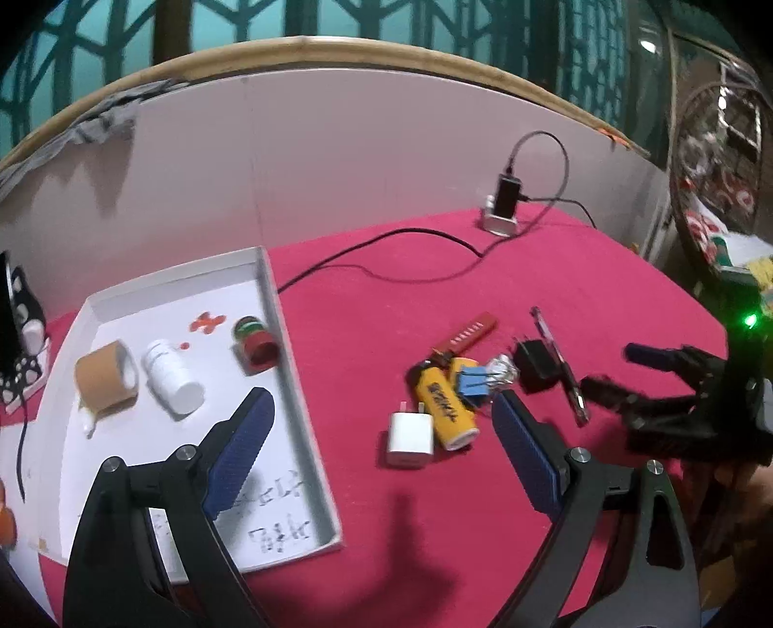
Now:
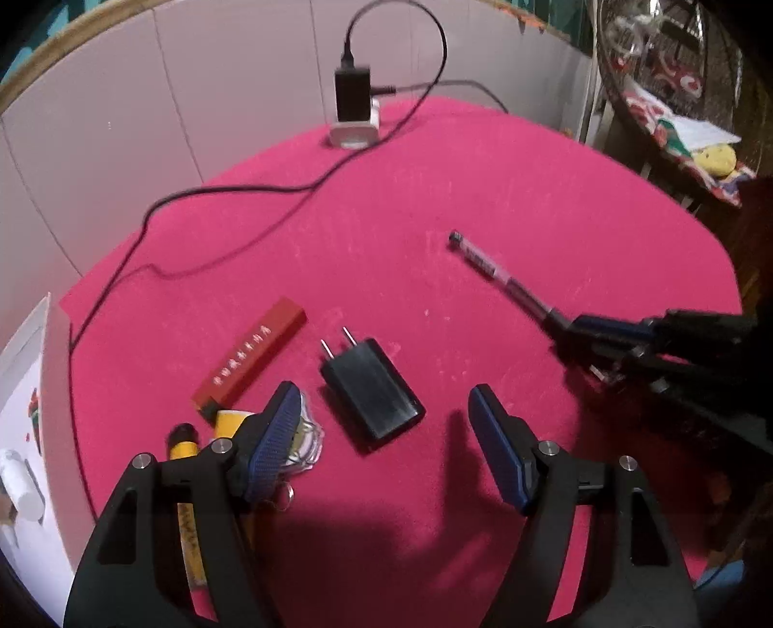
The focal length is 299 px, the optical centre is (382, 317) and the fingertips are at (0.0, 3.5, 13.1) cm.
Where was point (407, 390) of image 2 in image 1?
[556, 363]
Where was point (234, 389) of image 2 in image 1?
[465, 348]
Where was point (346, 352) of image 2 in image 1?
[528, 341]
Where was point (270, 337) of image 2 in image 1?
[483, 329]
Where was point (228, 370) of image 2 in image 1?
[459, 338]
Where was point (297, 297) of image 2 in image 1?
[494, 314]
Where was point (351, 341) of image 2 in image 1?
[529, 339]
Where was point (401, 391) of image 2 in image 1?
[555, 362]
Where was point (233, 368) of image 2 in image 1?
[462, 338]
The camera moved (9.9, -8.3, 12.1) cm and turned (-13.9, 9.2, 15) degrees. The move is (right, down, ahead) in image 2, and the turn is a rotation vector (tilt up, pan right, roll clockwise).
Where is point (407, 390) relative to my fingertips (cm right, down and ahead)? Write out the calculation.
Match in image 1: (556, 363)
Lens distortion: noticeable, but triangulation still works here
With the camera's turn undone = (556, 363) rotated by (13.9, -9.2, -15) degrees = (495, 252)
Disparity in y = 252 − 390 = -138 px
Pixels from centre = 252 − 317 = -65 px
Depth = (focal length × move down − pixels from centre × move ahead) ÷ disparity = (299 × (-8.3) − (-65) × 12.1) ÷ (-138) = (-2481.7 − (-786.5)) ÷ (-138) = -1695.2 ÷ (-138) = 12.3 cm
Right of the camera = (x − centre x) × depth ÷ focal length = (407 − 382) × 12.3 ÷ 299 = 1.0 cm
Down from the camera = (y − centre y) × depth ÷ focal length = (390 − 317) × 12.3 ÷ 299 = 3.0 cm
From the fingertips = (right, down, depth) − fingertips = (1.0, 3.0, 12.3) − (0.0, 3.5, 13.1) = (1.0, -0.5, -0.8) cm
Is that point where the fingertips would close? yes
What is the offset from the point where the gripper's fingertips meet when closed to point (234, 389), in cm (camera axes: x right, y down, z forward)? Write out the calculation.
Match in image 1: (465, 348)
Lens distortion: too large to triangulate
Estimated depth ≈ 13.3 cm
Right of the camera ≈ -7.4 cm
Down from the camera ≈ 3.6 cm
From the fingertips = (right, down, depth) − fingertips = (-7.4, 3.6, 13.3) − (0.0, 3.5, 13.1) = (-7.4, 0.1, 0.2) cm
Is that point where the fingertips would close? no
